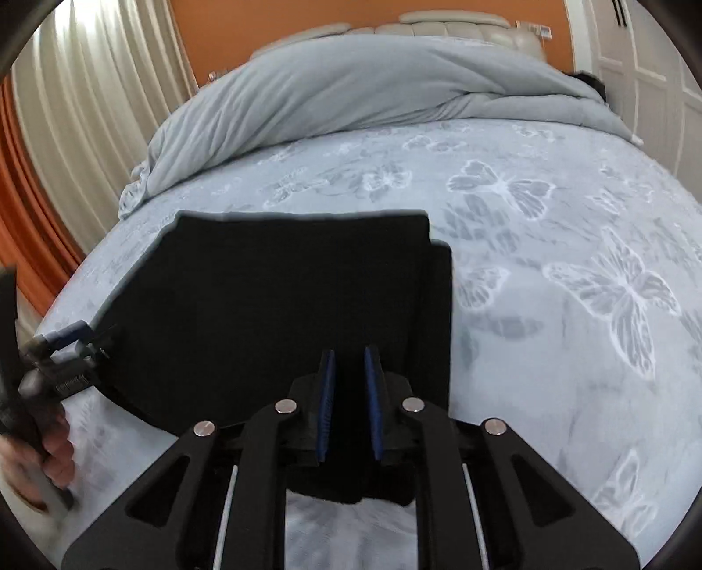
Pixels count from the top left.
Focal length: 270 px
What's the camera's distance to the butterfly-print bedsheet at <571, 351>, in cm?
12.8 centimeters
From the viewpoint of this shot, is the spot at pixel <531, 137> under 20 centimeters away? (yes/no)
no
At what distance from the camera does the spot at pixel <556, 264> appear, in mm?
178 millimeters
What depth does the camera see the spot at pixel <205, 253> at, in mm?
228 millimeters
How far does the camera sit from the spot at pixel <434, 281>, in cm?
17.1 centimeters
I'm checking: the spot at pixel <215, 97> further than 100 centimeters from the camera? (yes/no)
no
